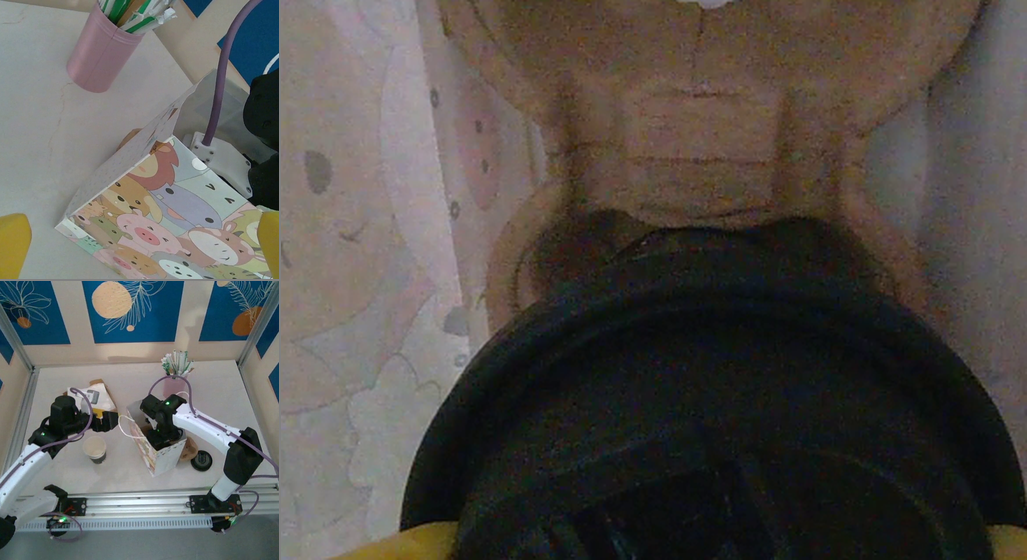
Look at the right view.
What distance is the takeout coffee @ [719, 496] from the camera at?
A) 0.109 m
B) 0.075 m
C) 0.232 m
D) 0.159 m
B
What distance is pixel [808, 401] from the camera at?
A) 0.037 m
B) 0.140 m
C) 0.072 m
C
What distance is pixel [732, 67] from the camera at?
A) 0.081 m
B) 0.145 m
B
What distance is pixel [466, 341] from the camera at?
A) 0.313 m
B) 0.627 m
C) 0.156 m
C
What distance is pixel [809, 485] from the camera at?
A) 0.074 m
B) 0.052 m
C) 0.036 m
A
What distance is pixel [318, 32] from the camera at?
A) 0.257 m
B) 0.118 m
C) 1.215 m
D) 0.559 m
B
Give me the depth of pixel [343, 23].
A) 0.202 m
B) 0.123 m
B
